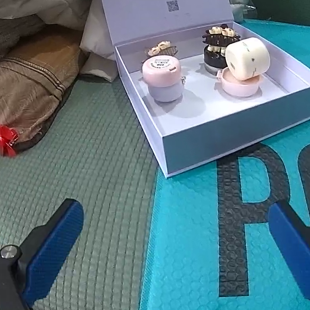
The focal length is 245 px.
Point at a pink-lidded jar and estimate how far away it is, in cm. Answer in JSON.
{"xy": [163, 78], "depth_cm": 29.0}
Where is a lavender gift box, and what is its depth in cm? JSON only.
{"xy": [224, 130], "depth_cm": 23.9}
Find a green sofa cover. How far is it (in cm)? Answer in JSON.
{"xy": [89, 162], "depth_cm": 28.0}
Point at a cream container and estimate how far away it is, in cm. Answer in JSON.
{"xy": [247, 57], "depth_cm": 29.5}
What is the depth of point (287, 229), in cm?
8.9
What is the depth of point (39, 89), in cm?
31.9
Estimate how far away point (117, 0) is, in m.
0.342
